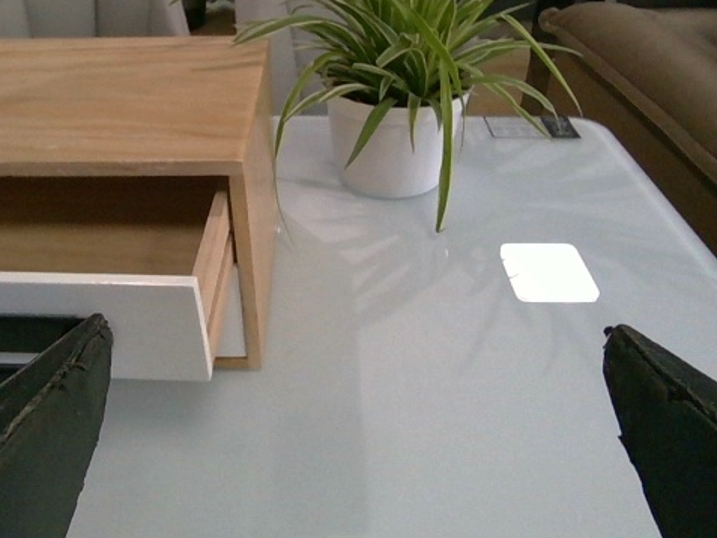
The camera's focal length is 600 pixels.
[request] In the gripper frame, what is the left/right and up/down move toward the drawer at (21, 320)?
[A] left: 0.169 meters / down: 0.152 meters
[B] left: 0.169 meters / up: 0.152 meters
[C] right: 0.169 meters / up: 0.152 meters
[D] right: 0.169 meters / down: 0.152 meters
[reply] [A] left: 0.169 meters / down: 0.152 meters
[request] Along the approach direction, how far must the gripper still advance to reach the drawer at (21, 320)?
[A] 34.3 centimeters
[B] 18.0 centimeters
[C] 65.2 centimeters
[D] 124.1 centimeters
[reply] [B] 18.0 centimeters
